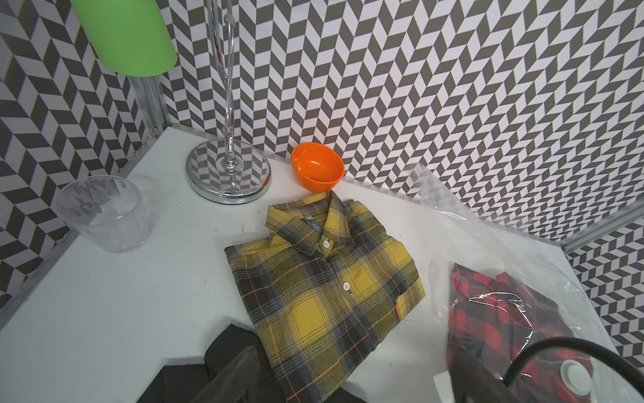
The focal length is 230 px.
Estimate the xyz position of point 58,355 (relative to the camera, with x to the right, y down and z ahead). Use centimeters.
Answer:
(-29.5, 16.1, 27.0)

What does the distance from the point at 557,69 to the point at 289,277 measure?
53.5cm

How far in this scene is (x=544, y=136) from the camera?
0.459 meters

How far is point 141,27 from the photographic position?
0.876 ft

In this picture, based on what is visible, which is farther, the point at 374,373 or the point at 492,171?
the point at 492,171

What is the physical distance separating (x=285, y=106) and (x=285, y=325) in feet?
1.192

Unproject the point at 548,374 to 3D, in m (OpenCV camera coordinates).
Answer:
(0.389, 0.277, 0.369)

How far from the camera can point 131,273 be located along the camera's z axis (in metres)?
0.332

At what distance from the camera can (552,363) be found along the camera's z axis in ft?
1.242

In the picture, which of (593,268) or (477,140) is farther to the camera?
(593,268)

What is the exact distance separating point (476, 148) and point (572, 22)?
218mm

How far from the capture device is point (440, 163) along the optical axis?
53.4 centimetres

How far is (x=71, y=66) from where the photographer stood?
1.098 ft

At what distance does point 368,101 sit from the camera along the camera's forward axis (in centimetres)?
44.4

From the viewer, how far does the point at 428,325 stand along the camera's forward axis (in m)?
0.423

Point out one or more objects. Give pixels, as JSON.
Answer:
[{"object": "clear cup", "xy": [104, 212]}]

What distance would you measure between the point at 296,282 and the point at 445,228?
1.417ft
